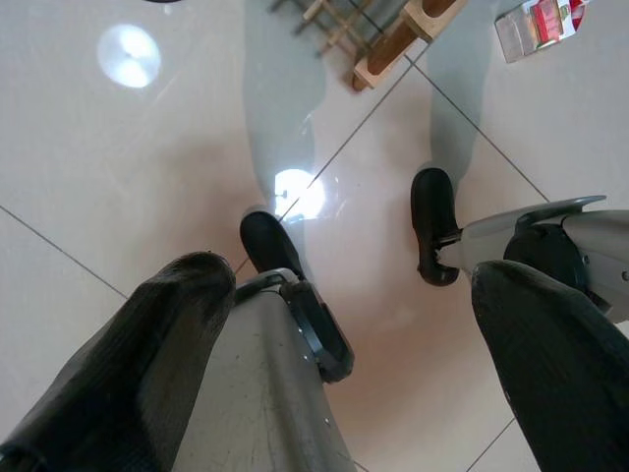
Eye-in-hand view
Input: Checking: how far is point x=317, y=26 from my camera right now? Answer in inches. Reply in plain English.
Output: Relative to the camera, point x=317, y=26 sits at a depth of 23.3 in.
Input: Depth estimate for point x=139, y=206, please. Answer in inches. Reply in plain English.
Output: Measured from the camera, point x=139, y=206 is 24.1 in away.
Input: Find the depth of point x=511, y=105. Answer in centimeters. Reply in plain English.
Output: From the viewpoint of this photo, point x=511, y=105 is 65.9 cm away.
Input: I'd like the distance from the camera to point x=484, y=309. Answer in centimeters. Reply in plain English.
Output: From the lens, point x=484, y=309 is about 9.7 cm away.
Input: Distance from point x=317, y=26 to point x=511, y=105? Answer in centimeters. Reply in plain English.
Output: Going straight from point x=511, y=105 to point x=317, y=26 covers 34.5 cm.
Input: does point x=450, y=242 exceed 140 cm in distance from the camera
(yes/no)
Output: no
